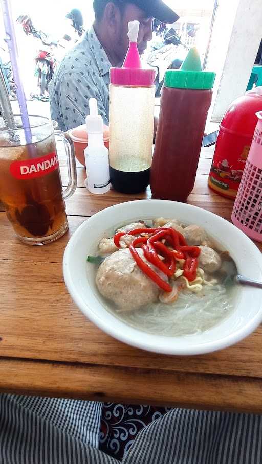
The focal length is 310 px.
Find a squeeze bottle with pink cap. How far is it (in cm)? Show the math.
Pixel: (130, 120)
Edge pixels: (129, 192), (133, 21)
Apparent size = sqrt((133 - 129)^2 + (192 - 21)^2) = 171 px
Real size ≈ 23.7 cm
Depth = focal length * real size / apparent size = 310 * 23.7 / 171 = 43.0 cm
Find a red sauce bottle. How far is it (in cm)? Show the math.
Pixel: (180, 130)
Edge pixels: (168, 199), (196, 48)
Apparent size = sqrt((196 - 168)^2 + (199 - 48)^2) = 154 px
Real size ≈ 19.0 cm
Depth = focal length * real size / apparent size = 310 * 19.0 / 154 = 38.2 cm
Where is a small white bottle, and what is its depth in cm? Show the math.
Pixel: (96, 153)
Edge pixels: (93, 98), (99, 194)
Apparent size = sqrt((99 - 93)^2 + (194 - 98)^2) = 96 px
Real size ≈ 13.3 cm
Depth = focal length * real size / apparent size = 310 * 13.3 / 96 = 42.9 cm
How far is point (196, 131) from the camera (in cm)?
38.1
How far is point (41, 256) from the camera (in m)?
0.344
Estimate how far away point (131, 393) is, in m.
0.243
